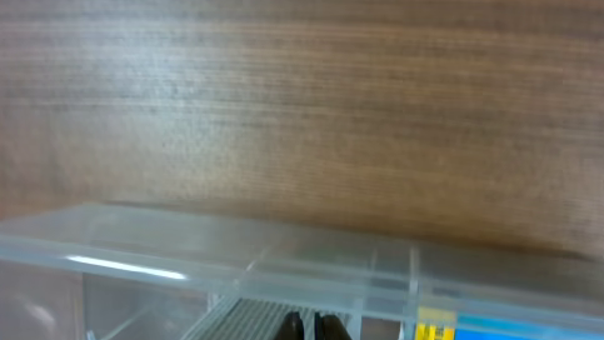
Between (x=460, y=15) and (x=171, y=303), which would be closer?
(x=460, y=15)

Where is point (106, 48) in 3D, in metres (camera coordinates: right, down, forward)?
(-0.108, -0.068, 0.231)

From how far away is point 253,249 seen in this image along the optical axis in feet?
0.73

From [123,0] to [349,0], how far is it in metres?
0.12

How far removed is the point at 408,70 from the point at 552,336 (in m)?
0.13

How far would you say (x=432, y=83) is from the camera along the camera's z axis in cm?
19.3

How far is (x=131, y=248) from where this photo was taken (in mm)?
242

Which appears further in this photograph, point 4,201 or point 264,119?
point 4,201

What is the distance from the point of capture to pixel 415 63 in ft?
0.64

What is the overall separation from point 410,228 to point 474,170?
0.04 meters

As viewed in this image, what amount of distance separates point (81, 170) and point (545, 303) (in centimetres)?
25.6

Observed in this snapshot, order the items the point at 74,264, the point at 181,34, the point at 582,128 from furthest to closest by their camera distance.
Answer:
1. the point at 74,264
2. the point at 181,34
3. the point at 582,128

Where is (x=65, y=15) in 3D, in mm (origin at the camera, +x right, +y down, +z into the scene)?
(-133, -87, 235)

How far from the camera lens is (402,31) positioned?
0.637 feet

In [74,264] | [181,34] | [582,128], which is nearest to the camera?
[582,128]

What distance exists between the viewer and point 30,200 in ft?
0.84

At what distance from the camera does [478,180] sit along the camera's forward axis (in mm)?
193

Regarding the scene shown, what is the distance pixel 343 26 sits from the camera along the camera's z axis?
0.657 ft

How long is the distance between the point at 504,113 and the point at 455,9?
54mm

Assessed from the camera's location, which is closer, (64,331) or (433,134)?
(433,134)

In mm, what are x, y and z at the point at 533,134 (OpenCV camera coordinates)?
(108, -17, 185)

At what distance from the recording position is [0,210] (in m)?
0.26

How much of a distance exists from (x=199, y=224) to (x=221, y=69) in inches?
3.41
